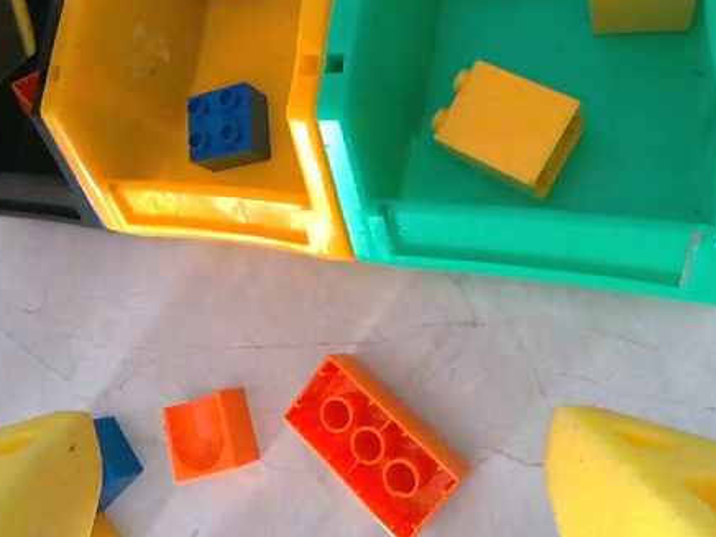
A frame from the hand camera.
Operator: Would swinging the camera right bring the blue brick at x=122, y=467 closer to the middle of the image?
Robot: no
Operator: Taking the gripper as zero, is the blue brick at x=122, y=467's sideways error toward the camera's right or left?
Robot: left
